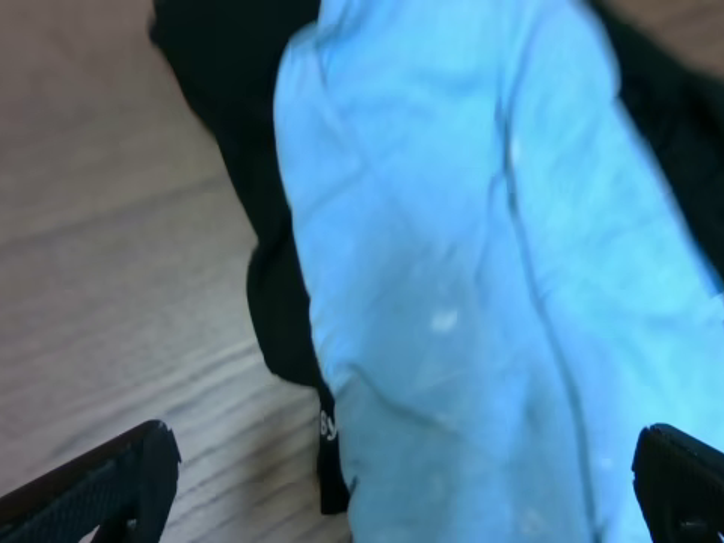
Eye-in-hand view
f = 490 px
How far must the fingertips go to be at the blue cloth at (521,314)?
13.3 cm.
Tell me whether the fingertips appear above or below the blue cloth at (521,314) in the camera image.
Below.
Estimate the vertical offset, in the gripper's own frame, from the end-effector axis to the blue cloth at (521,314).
Down by 3.7 cm.
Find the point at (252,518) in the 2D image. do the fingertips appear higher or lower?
Higher.
